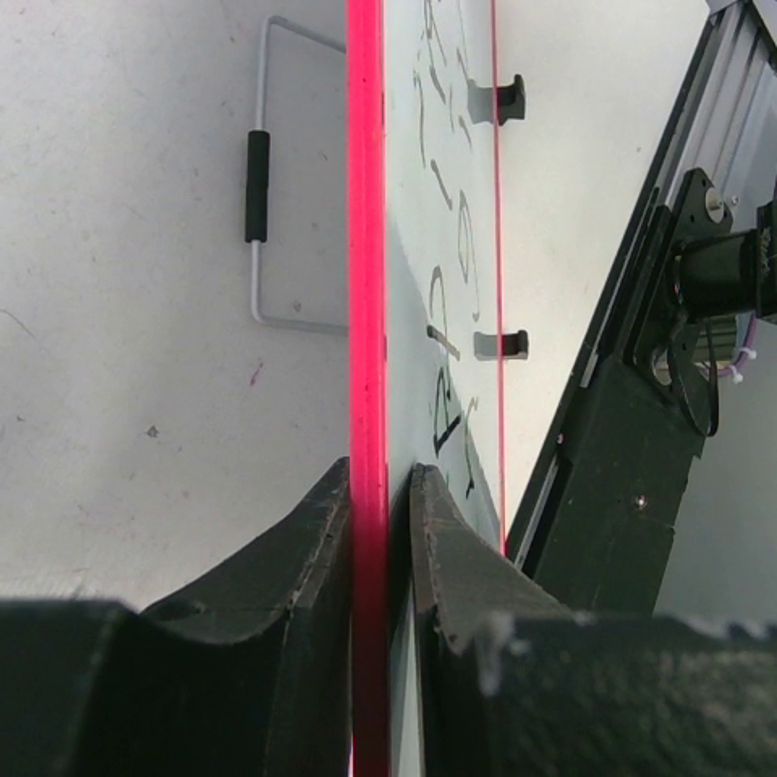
Relative to the jaws, the side-to-side position of the black grip @ (259, 138) is 7.1 cm to the left.
